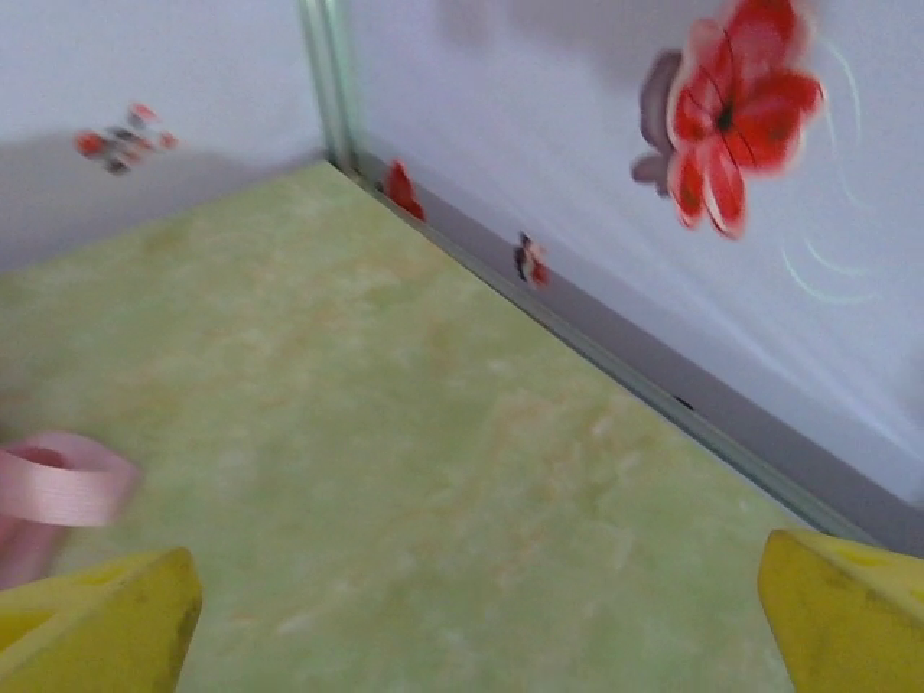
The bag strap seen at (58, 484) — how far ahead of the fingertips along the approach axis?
That'd be 133 millimetres.
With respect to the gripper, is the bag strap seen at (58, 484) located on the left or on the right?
For the bag strap seen at (58, 484), it's left.
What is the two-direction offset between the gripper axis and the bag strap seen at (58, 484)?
Go 186 millimetres to the left and 89 millimetres down.
